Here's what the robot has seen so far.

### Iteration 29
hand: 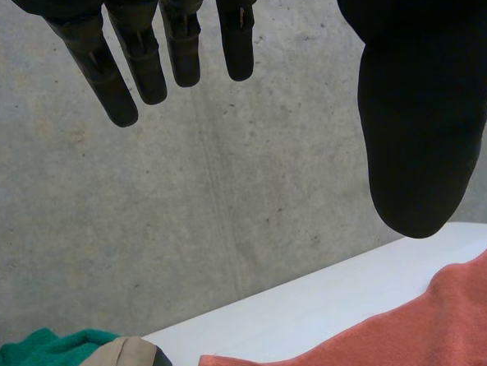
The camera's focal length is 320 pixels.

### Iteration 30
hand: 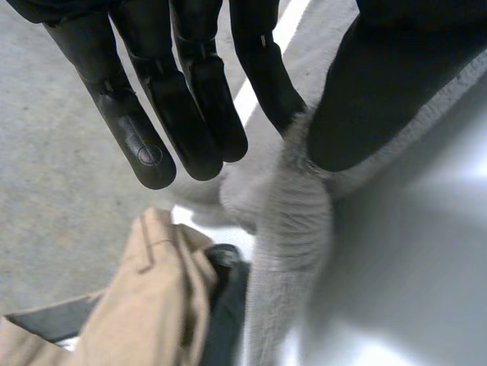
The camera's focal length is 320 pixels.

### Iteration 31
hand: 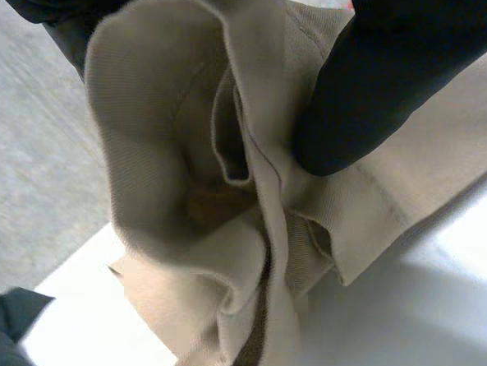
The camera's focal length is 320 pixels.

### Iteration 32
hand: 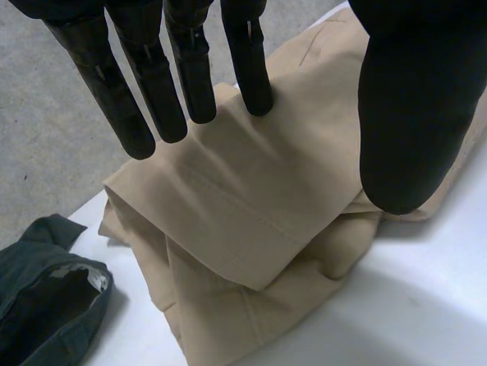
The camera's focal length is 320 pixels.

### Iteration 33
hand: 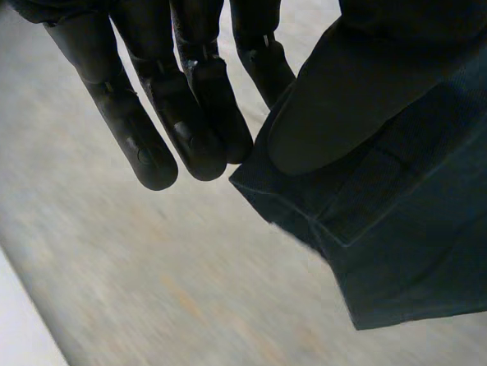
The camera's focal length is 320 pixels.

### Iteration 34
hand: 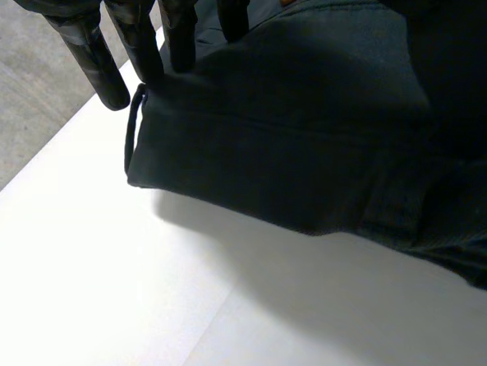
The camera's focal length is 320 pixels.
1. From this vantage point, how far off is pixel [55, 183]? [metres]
0.354
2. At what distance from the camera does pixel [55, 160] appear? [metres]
0.423
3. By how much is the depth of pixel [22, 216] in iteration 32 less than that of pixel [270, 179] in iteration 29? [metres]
0.185
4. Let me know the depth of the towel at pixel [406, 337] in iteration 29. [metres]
0.428
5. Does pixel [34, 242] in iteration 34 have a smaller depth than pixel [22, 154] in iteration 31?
yes
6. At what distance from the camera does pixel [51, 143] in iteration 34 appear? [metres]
0.525
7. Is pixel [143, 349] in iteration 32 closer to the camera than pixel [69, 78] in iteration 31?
yes
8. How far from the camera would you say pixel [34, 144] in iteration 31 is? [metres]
0.535
